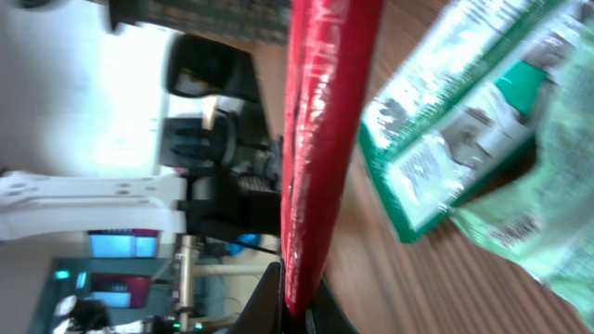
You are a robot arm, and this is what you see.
farther of pixel column 522, row 235 and pixel column 185, row 83:
Pixel column 185, row 83.
far object pixel column 176, row 52 vs pixel column 61, row 173:
Pixel column 61, row 173.
pixel column 228, row 104 observed depth:
255 centimeters.
pixel column 174, row 122 camera distance:
267 centimeters.
estimated 3D distance, pixel column 174, row 122 to pixel column 522, row 235:
281 centimeters.
straight-line distance pixel column 61, row 173 to pixel column 228, row 104:
189 centimeters.
pixel column 23, row 164 distance from lens:
278 centimeters.
